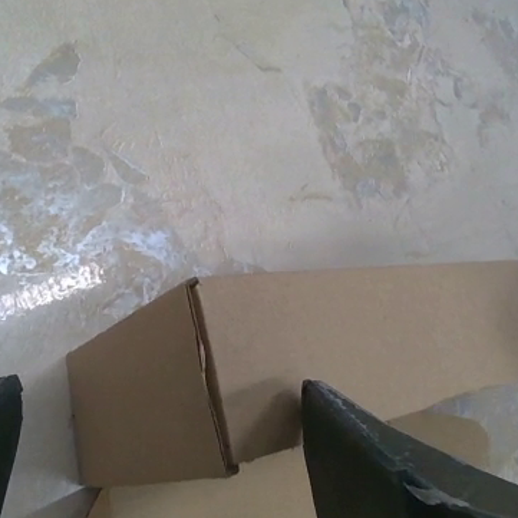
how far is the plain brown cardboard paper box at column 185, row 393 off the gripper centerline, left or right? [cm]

right by 0.7

